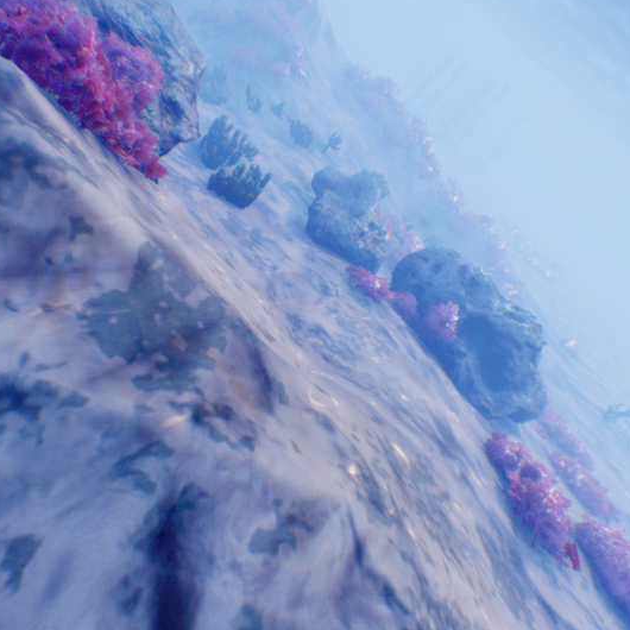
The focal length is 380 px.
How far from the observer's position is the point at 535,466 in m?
7.83

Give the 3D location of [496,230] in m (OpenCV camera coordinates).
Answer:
(15.23, -7.16, 31.98)

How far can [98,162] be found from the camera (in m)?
3.58

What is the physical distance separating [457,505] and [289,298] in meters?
4.38

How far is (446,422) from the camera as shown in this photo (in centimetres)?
724

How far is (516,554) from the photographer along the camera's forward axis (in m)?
5.87

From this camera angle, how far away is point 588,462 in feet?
46.2

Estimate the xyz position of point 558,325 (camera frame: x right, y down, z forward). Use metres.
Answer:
(15.23, 0.62, 24.01)

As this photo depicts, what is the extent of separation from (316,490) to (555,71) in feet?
188

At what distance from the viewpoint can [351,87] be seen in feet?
72.1

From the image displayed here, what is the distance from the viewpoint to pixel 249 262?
7586 mm

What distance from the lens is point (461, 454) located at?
6.47m

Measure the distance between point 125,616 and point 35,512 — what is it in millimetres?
789

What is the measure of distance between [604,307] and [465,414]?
147 ft

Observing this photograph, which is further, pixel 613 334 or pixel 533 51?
pixel 533 51

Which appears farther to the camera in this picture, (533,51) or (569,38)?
(533,51)

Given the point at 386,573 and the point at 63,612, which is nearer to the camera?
the point at 63,612

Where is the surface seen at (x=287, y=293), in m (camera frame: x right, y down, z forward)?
(-0.55, -0.44, 7.52)

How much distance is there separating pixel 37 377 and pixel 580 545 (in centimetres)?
970

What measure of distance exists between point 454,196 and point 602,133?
4635 cm

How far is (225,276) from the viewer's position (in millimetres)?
5182

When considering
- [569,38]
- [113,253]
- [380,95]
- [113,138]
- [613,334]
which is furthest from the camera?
[613,334]

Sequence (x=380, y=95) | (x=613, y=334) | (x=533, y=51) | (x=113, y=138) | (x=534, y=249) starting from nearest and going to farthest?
(x=113, y=138) < (x=380, y=95) < (x=613, y=334) < (x=534, y=249) < (x=533, y=51)
